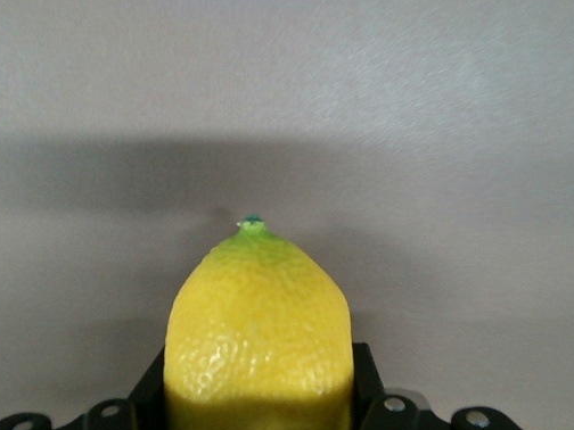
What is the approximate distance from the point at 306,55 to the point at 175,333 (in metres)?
0.108

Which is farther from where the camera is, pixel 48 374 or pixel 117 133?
pixel 48 374

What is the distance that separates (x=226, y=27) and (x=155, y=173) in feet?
0.203

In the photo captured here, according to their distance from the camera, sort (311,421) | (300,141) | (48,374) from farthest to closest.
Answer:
1. (48,374)
2. (300,141)
3. (311,421)

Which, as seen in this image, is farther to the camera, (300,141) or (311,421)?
(300,141)

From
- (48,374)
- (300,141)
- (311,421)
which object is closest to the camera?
(311,421)

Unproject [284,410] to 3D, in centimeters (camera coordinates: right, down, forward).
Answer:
(-0.1, 5.0, 11.3)

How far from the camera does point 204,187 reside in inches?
6.86

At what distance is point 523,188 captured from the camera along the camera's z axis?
171mm

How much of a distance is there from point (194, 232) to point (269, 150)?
4.5 cm

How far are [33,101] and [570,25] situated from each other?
0.206 metres

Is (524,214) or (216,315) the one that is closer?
(216,315)

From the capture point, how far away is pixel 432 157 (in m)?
0.170

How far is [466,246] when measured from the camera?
0.176 m

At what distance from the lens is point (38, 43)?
16.6cm

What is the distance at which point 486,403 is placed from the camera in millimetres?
189

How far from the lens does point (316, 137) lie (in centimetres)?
16.9

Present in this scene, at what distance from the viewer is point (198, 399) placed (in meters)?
0.117

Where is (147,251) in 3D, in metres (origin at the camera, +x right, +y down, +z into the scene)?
(-0.056, 0.015, 0.180)

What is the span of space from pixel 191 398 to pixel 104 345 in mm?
87

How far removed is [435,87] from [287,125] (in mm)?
58

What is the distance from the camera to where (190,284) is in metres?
0.136

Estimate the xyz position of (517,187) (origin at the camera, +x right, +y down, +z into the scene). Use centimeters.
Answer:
(9.1, -1.1, 17.1)
